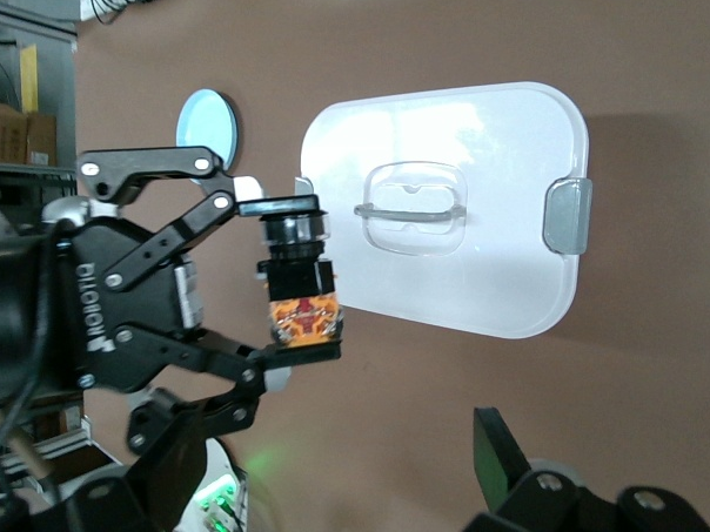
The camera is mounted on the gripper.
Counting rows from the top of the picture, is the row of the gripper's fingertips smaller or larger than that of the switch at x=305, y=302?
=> larger
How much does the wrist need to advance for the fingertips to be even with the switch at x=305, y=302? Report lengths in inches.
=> 2.5 inches
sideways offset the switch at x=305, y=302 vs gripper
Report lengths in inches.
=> left: 0.8 inches
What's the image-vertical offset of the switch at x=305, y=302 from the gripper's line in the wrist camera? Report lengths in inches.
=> up: 1.1 inches
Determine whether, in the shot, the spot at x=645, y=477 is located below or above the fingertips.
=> below
